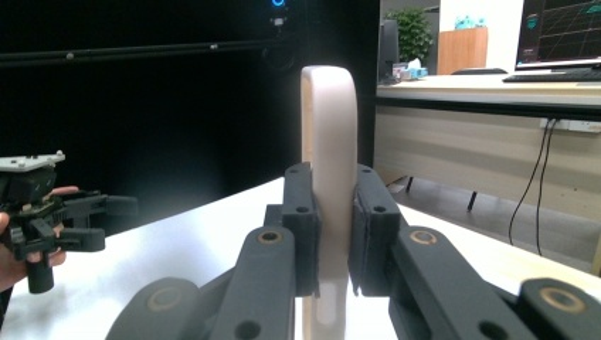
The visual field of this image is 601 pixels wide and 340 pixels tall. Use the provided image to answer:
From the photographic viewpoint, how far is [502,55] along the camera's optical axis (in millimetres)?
3575

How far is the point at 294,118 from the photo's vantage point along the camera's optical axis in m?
1.691

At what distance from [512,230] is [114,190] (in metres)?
1.769

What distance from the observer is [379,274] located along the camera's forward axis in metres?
0.077

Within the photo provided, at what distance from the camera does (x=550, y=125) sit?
3.743 ft

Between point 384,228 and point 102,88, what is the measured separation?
137.2 centimetres

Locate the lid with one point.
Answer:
[329,128]

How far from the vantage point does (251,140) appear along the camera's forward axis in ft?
5.207

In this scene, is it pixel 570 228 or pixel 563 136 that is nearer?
pixel 563 136

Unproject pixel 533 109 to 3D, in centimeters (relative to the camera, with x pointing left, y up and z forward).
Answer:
(-68.9, 17.5, 90.0)

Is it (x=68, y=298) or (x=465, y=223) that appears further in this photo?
(x=465, y=223)

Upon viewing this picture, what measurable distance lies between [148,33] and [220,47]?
0.289 meters

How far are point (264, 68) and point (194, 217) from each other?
3.718ft

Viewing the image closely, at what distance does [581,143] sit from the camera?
110.1 centimetres

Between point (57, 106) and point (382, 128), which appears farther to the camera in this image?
point (382, 128)

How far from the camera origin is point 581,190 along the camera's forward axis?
3.744 feet

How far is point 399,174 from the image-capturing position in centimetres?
176.5

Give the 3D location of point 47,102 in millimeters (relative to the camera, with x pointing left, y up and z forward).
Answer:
(892, 236, 1081)
